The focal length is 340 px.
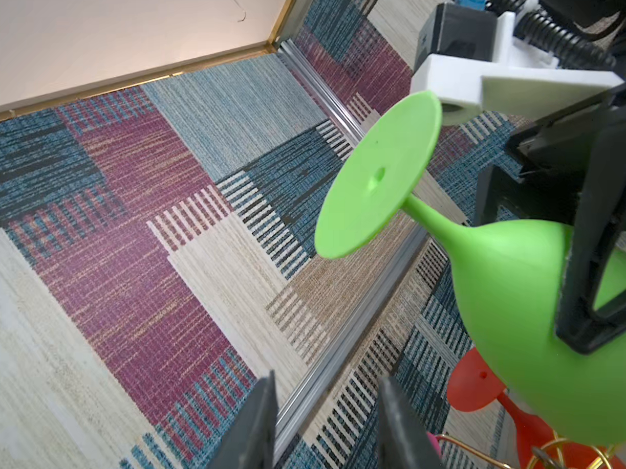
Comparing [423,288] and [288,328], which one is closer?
[288,328]

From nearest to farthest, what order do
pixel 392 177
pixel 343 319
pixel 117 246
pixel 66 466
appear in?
pixel 392 177, pixel 66 466, pixel 117 246, pixel 343 319

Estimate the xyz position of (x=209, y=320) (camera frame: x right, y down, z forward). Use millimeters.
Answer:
(-156, 118, 540)

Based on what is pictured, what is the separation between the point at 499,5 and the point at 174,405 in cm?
52.7

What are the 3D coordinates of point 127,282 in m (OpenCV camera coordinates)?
(-0.257, 0.059, 0.497)

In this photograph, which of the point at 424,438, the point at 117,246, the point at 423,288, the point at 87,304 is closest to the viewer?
the point at 424,438

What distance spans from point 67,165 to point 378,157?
533mm

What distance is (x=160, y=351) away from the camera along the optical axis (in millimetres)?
493

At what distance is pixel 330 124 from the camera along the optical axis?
0.87 metres

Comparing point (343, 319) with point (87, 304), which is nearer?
point (87, 304)

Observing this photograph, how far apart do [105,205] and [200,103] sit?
27.1 centimetres

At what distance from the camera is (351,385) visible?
63.2cm

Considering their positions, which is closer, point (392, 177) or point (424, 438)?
point (424, 438)

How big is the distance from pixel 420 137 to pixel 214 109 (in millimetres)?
652

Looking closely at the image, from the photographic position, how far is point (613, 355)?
0.459 ft

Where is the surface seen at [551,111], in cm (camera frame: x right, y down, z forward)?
(12.2, -5.9, 16.7)

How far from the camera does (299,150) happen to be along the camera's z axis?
0.77 m

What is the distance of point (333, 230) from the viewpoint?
0.473 feet

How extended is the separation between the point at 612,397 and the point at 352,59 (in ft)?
2.63

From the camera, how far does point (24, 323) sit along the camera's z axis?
428mm

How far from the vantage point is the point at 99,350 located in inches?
18.01

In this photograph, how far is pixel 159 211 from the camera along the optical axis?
55.5 centimetres

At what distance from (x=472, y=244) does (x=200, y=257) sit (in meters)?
0.49
